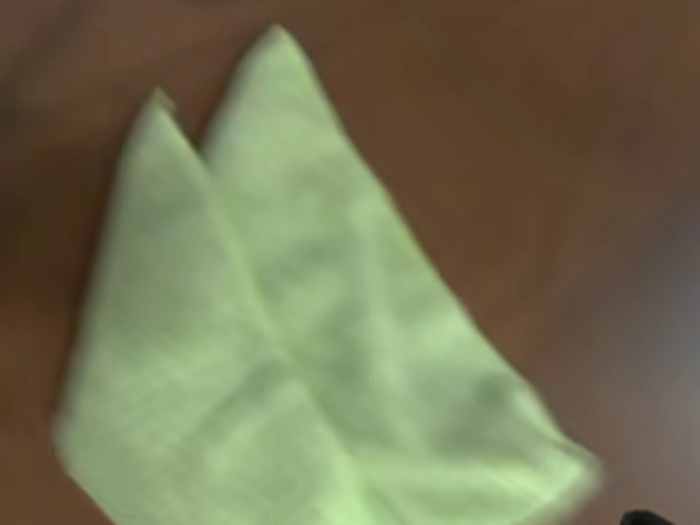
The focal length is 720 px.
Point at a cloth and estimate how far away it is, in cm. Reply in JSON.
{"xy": [311, 437], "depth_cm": 30.7}
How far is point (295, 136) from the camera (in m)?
0.36
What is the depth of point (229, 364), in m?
0.30
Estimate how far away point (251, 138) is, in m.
0.35
